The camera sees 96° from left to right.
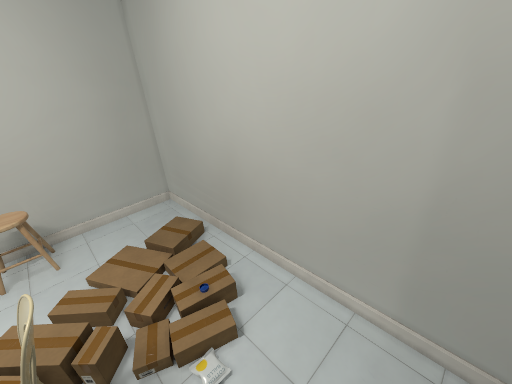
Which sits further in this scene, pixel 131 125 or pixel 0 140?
pixel 131 125

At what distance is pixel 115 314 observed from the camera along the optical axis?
1.34 meters

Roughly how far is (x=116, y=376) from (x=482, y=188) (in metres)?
1.66

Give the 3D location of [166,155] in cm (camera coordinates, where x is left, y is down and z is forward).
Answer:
(93.6, -38.2, 242.9)

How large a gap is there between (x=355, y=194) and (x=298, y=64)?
0.63 metres

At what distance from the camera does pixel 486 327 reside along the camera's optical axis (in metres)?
0.86

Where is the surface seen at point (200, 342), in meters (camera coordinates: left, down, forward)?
(0.261, 0.708, 1.093)

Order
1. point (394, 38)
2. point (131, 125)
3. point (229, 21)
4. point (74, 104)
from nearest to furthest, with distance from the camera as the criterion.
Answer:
point (394, 38) < point (229, 21) < point (74, 104) < point (131, 125)

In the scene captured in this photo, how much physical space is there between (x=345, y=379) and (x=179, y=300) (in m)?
0.88

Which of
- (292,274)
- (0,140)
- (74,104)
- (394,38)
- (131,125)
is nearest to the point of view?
(394,38)

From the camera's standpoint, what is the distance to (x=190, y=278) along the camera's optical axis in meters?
1.48

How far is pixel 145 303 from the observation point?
1.28 m

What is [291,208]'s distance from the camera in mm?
1374

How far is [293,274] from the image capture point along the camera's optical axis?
1.56 meters

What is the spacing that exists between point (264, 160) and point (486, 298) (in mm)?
1113

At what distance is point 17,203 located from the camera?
6.081ft

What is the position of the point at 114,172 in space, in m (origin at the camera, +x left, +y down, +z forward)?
(1.390, -0.192, 2.283)

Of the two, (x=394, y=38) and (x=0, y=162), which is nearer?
(x=394, y=38)

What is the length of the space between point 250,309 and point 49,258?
156.0cm

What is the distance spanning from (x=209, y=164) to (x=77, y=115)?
1222mm

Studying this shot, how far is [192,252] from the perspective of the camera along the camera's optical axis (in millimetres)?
1710

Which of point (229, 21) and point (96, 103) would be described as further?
point (96, 103)

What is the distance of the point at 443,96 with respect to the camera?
720 mm
